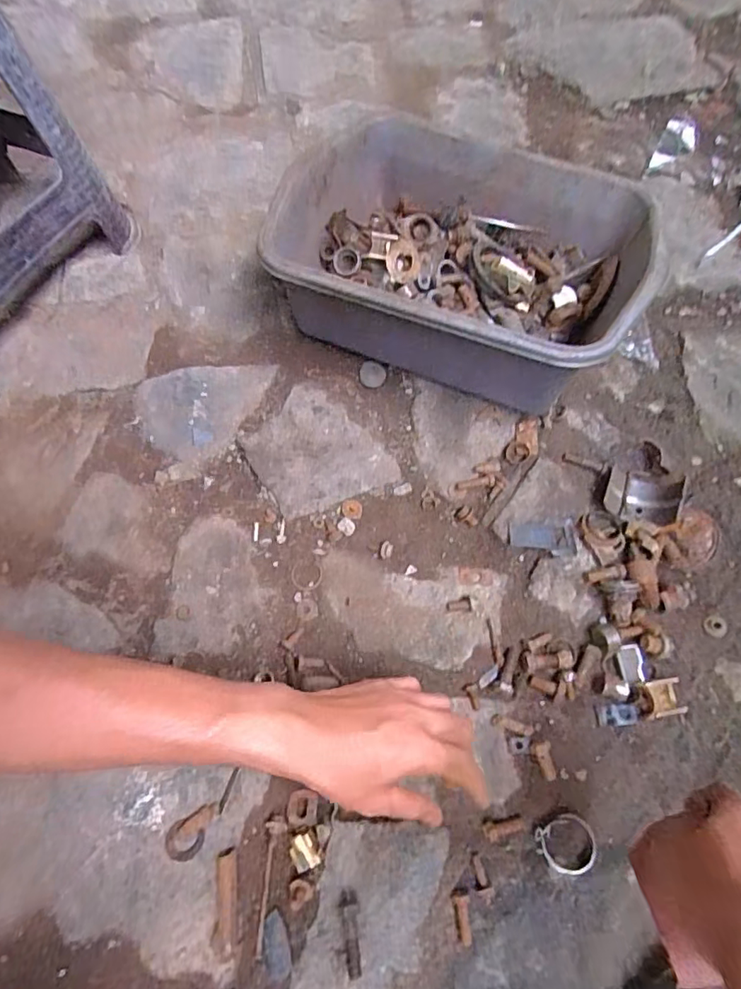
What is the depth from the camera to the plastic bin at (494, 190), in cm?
52.8
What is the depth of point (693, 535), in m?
0.47
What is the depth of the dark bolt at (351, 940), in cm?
36.6
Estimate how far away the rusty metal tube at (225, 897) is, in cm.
37.5
